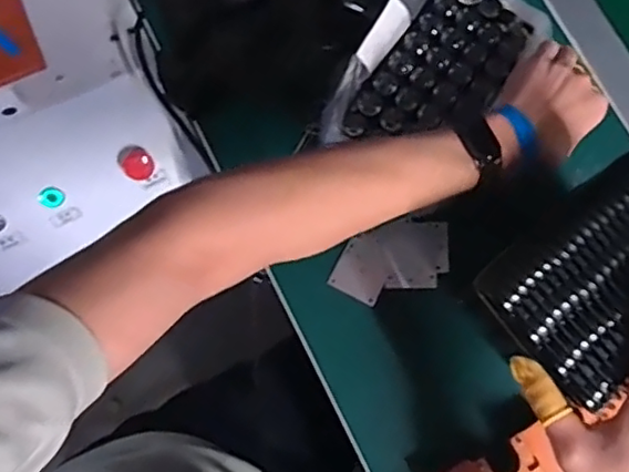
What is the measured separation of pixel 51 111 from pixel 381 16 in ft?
1.048

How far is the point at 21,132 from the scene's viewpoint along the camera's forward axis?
632 mm

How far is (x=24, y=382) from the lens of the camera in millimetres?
306

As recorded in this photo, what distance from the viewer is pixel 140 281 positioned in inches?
14.19

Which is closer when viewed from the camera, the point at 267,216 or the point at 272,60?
the point at 267,216

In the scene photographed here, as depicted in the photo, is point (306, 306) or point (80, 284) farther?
point (306, 306)

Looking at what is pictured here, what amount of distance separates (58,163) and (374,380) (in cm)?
36.2

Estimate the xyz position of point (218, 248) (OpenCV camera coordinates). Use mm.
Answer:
(-53, 6, 386)

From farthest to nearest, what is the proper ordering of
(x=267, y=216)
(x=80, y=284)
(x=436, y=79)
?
(x=436, y=79) > (x=267, y=216) > (x=80, y=284)

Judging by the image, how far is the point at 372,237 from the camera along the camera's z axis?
0.577m

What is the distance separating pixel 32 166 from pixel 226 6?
9.50 inches

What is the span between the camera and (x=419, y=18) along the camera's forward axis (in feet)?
1.885

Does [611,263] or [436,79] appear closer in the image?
[611,263]

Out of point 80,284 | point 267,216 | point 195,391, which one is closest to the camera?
point 80,284

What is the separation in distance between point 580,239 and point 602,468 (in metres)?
0.126

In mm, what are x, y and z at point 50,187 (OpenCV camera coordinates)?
(-252, -49, 666)

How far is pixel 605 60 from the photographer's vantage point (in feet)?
1.963

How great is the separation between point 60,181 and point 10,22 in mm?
165

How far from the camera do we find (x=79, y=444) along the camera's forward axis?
2.190 feet

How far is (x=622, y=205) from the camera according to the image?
39.1cm

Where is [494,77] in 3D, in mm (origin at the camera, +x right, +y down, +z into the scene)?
(158, -140, 563)

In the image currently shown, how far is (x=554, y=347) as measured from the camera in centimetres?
38.2

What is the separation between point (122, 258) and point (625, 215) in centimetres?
29.1
